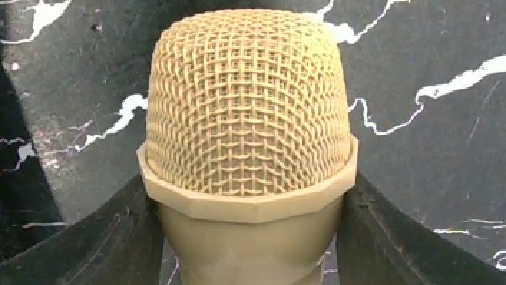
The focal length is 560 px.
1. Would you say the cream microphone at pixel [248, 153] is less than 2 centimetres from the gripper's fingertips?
no
